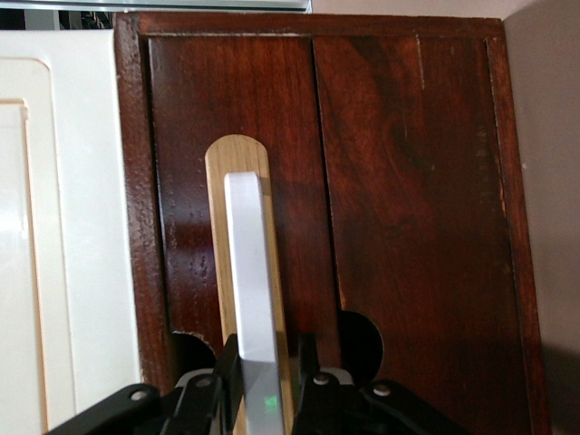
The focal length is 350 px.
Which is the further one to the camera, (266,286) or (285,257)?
(285,257)

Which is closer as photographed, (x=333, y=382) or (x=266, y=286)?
(x=333, y=382)

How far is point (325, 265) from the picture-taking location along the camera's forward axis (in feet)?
0.56

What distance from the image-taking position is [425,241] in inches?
7.05

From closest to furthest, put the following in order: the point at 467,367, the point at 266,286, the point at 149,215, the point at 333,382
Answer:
the point at 333,382 → the point at 266,286 → the point at 149,215 → the point at 467,367

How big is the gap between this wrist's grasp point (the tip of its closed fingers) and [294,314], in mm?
16

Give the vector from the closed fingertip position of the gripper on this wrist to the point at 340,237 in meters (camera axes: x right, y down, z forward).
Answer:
(0.035, -0.045, 0.008)

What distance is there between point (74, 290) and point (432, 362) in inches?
6.88

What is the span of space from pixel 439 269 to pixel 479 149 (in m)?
0.07

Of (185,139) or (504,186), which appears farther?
(504,186)

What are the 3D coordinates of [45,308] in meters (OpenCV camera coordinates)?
(-0.109, 0.038, 0.154)

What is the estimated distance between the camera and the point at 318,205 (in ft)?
0.56

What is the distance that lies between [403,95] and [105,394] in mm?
202

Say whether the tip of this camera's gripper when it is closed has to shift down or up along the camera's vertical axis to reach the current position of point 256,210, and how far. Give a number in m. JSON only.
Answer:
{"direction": "up", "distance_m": 0.057}

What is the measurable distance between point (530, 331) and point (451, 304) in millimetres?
49

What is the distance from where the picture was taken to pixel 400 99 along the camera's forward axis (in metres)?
0.18

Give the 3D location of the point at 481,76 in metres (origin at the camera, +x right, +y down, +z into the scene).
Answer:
(0.101, -0.078, 0.187)

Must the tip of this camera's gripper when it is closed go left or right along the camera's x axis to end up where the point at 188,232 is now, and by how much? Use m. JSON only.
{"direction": "left", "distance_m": 0.036}

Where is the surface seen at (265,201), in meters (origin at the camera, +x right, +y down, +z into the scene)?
(-0.012, -0.010, 0.162)

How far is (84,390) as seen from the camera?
15.6 centimetres

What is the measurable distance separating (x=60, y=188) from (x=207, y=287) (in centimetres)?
7.9

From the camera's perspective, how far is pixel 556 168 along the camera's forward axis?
0.17 meters

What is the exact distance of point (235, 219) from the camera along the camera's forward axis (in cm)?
13.6

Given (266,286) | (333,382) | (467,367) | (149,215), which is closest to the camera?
(333,382)

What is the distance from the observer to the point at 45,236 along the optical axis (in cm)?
15.5

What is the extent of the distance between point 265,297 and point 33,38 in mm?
155

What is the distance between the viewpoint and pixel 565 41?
16.6cm
